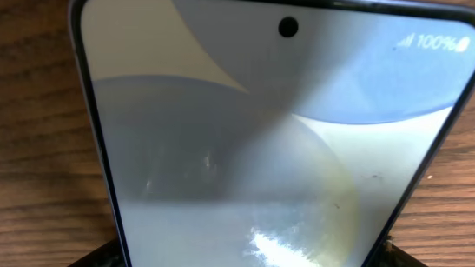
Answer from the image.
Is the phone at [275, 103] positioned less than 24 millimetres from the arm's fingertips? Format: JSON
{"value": false}

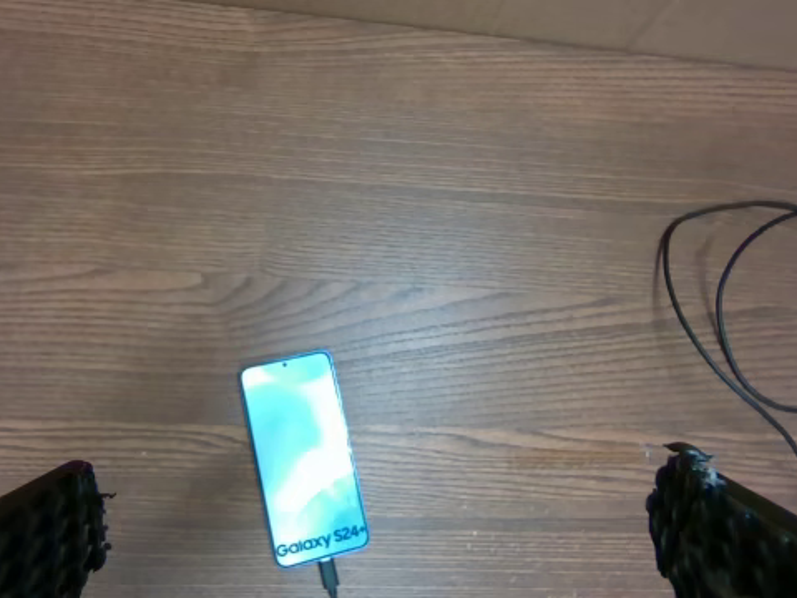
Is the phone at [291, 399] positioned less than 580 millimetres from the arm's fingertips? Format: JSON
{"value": true}

